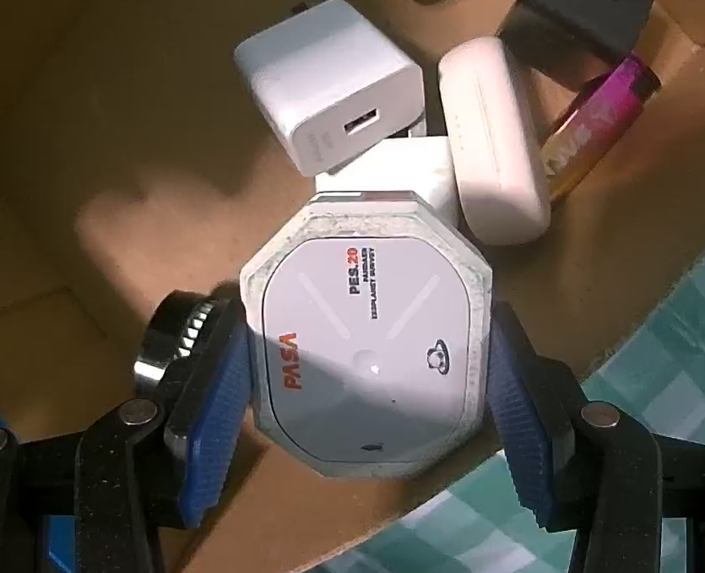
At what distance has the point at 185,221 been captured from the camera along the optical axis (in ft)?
0.723

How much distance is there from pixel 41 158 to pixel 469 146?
0.671 ft

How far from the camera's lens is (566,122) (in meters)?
0.182

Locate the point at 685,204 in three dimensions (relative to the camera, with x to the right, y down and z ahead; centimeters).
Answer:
(8.3, -1.7, 11.0)

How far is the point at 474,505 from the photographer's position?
0.789 feet

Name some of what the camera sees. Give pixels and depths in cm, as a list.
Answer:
- white charger [328,85]: 15.1 cm
- pink lighter [602,119]: 17.8 cm
- white case [492,144]: 15.6 cm

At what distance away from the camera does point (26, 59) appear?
0.660 ft

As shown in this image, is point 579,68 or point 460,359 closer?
point 460,359

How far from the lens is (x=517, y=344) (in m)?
0.101

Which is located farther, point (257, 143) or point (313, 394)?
point (257, 143)

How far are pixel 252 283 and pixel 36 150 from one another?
0.617ft

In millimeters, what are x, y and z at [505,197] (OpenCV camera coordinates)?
(48, -27, 157)

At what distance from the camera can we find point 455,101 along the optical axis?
163mm

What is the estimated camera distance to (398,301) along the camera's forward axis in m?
0.109

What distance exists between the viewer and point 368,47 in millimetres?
153

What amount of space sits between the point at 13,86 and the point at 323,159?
17.7 centimetres

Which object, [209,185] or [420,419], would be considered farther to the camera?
[209,185]

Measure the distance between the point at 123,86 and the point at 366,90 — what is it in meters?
0.127
